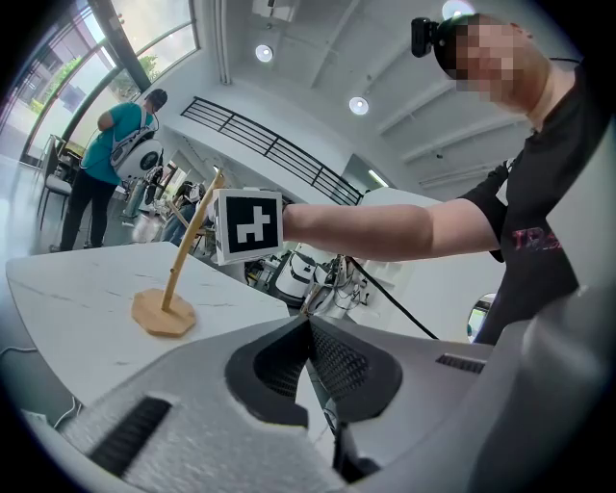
Input: depth of point (334, 295)
(A) 5.02 meters
(B) 2.06 meters
(C) 3.22 meters
(D) 1.32 meters
Output: (B) 2.06 meters
Input: What is the depth value of the tree at (183, 259)?
(A) 0.39 meters
(B) 0.16 meters
(C) 0.10 meters
(D) 0.25 meters
Output: (D) 0.25 meters
Input: How far back from the lens is point (386, 167)?
(A) 1.52 meters
(B) 4.42 meters
(C) 3.10 meters
(D) 2.17 meters
Output: (B) 4.42 meters
Input: How far does point (294, 270) lie from the point of view of this shot?
(A) 1.63 meters
(B) 2.79 meters
Output: (B) 2.79 meters
Input: whether point (334, 297) is farther from the viewer than point (273, 183)
(A) Yes
(B) No
Output: (B) No
Input: I want to know how far point (326, 178) is from the camera.
(A) 1.95 meters
(B) 4.09 meters
Output: (B) 4.09 meters
Input: Could you estimate how far point (434, 294) is from the camera?
(A) 1.47 meters
(B) 0.40 meters
(C) 0.76 meters
Output: (A) 1.47 meters
